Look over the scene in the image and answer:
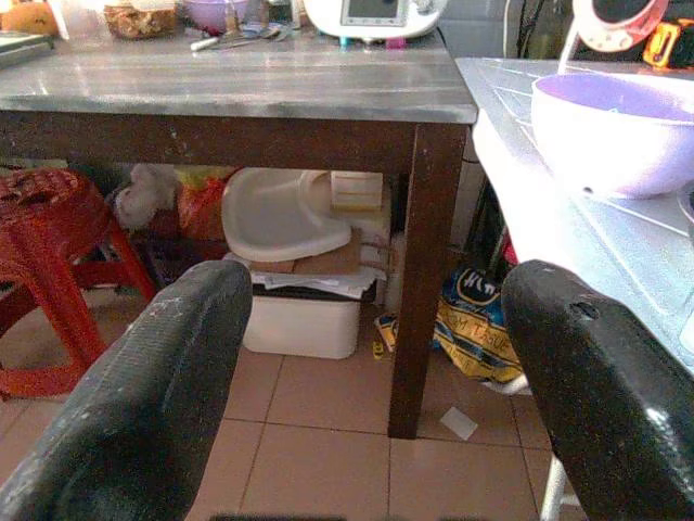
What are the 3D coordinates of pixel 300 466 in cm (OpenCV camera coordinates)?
(-10.6, 40.9, 88.4)

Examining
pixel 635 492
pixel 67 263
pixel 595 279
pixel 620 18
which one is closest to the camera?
pixel 635 492

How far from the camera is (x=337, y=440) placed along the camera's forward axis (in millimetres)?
928

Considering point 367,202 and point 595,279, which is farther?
point 367,202

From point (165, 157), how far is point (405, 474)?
71.6 cm

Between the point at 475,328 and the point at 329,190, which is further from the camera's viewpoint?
the point at 329,190

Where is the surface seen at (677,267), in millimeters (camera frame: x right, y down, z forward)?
(171, 3, 234)

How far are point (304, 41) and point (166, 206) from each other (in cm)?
64.6

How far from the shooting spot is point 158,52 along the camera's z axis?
29.98 inches

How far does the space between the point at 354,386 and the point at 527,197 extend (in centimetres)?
79.8

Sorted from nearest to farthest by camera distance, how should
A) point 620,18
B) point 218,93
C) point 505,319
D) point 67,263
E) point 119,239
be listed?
1. point 505,319
2. point 218,93
3. point 620,18
4. point 67,263
5. point 119,239

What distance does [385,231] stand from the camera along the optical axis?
3.609ft

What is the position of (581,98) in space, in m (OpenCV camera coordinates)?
(0.176, -0.126, 0.342)

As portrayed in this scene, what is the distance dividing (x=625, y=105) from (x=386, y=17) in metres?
0.566

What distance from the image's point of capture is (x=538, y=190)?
1.026 feet

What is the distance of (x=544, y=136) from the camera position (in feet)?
1.034

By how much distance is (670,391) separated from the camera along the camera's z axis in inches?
2.29

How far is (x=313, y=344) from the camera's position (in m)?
1.072

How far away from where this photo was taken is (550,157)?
1.077ft

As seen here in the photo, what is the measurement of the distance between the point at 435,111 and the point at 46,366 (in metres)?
1.112

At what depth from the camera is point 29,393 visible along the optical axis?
36.40 inches

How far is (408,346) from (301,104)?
0.449m

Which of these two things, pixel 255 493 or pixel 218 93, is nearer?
pixel 218 93
